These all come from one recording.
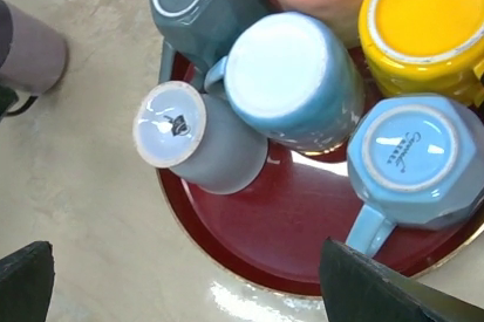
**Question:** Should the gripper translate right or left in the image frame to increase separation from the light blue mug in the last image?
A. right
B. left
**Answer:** B

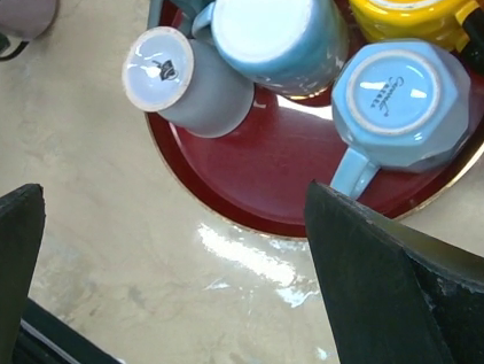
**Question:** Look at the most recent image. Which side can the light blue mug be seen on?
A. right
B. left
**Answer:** A

